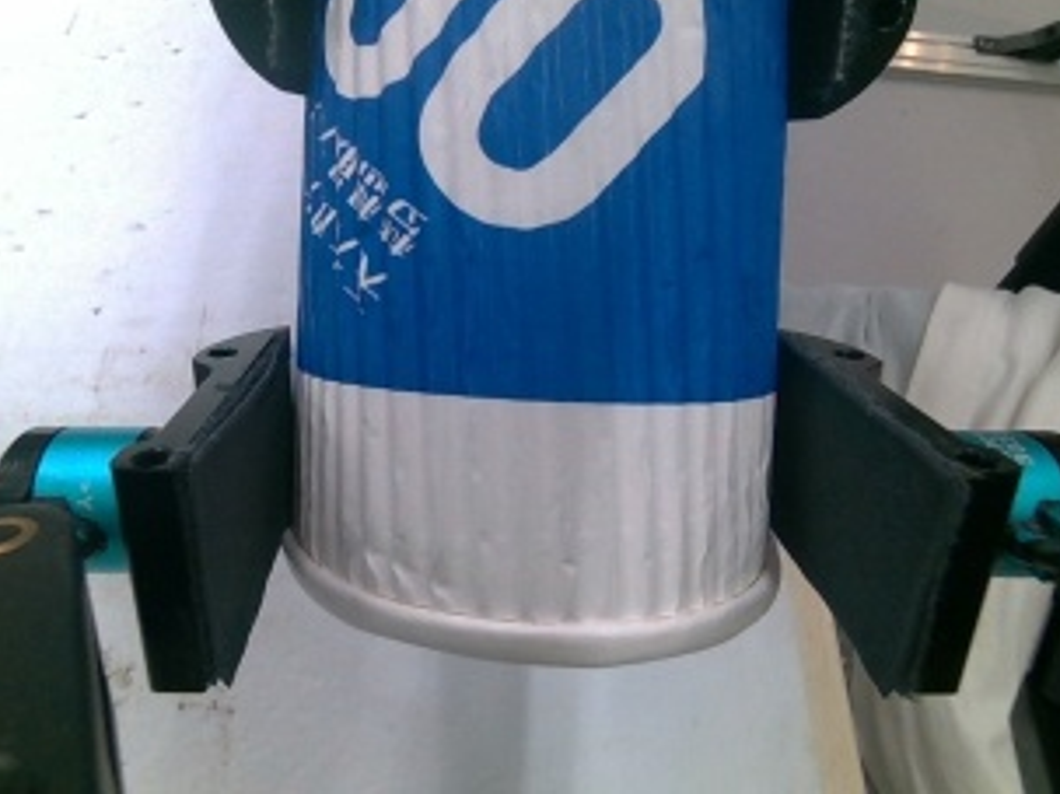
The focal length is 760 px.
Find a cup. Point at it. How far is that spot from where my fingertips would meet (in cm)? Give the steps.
Where the fingertips would meet: pixel (523, 423), depth ≈ 11.4 cm
Cup: pixel (540, 306), depth ≈ 7.6 cm
Ahead = object depth - fingertip depth = 7.6 - 11.4 = -3.8 cm
Right of the fingertips ≈ -0.1 cm
Down from the fingertips ≈ -1.4 cm
Straight-line distance = √(ahead² + right² + down²) = √((-3.8)² + (-0.1)² + (-1.4)²) = 4.1 cm
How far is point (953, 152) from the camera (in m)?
1.064
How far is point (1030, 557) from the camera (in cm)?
7.3
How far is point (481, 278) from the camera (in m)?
0.076
